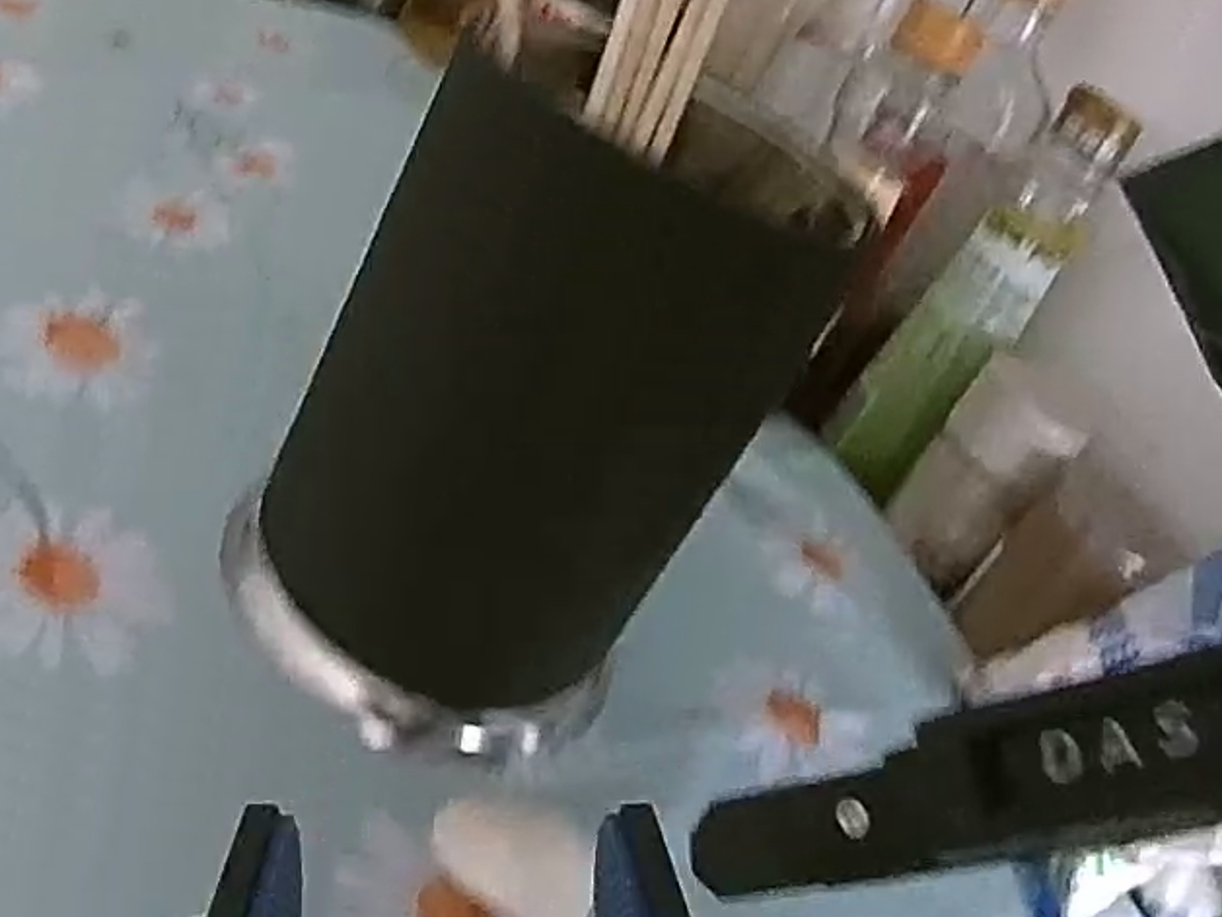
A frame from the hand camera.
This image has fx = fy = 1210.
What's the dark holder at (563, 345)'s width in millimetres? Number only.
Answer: 99
